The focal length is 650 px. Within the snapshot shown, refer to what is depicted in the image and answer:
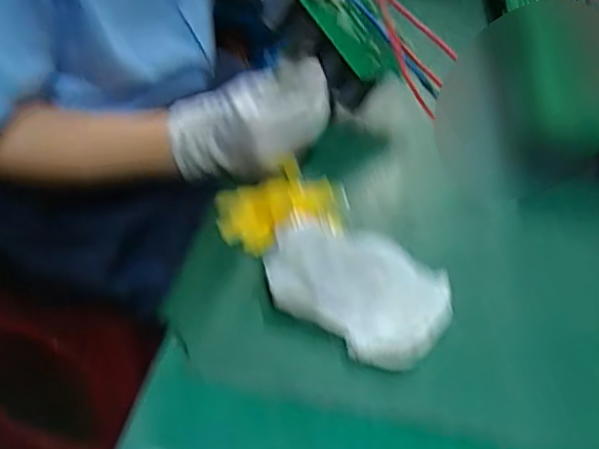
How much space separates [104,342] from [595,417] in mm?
588

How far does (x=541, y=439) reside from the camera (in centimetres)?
43.0

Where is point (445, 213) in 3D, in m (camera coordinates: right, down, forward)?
(0.141, -0.011, 0.637)

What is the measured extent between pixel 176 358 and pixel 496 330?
23.2 cm

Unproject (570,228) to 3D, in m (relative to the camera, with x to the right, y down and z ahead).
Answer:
(0.231, 0.003, 0.565)

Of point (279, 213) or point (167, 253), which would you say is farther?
point (167, 253)

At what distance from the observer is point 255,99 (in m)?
0.55

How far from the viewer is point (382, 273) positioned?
1.630 feet

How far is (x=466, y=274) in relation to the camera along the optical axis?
53.2cm

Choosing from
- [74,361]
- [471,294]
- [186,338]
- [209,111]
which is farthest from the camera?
[74,361]

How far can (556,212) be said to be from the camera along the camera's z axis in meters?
0.58

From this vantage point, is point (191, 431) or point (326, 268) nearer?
point (191, 431)

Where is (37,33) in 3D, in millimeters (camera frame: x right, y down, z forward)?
(-207, -151, 508)

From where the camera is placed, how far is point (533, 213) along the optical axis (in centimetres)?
58.4

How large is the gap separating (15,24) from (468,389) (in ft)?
1.40

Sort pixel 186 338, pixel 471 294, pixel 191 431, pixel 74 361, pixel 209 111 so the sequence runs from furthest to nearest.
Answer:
pixel 74 361, pixel 209 111, pixel 471 294, pixel 186 338, pixel 191 431

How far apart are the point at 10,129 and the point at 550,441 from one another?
46.9cm

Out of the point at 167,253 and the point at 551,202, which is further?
the point at 167,253

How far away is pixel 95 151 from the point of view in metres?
0.57

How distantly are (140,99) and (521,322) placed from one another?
1.357 feet

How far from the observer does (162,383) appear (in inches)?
16.40

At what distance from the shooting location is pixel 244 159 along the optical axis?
1.894ft

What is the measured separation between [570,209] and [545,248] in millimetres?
55
